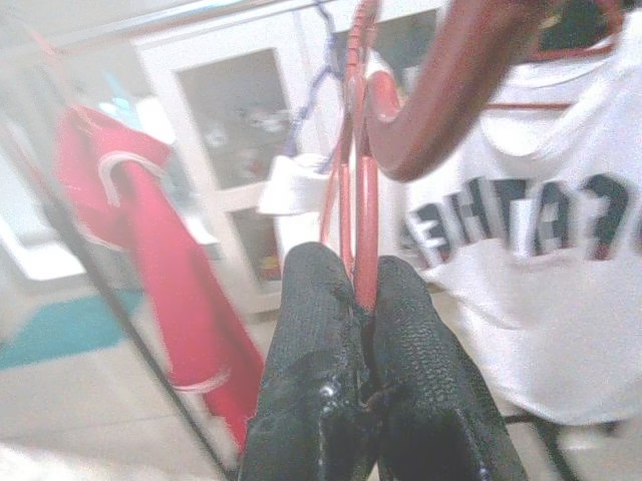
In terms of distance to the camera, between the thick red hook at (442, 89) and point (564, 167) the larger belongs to point (564, 167).
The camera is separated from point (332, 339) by 6.3 cm.
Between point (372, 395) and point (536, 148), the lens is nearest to point (372, 395).
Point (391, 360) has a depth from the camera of 6.5 cm.
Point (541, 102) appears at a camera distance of 45.3 cm.
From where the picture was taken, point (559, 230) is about 46.9 cm away.
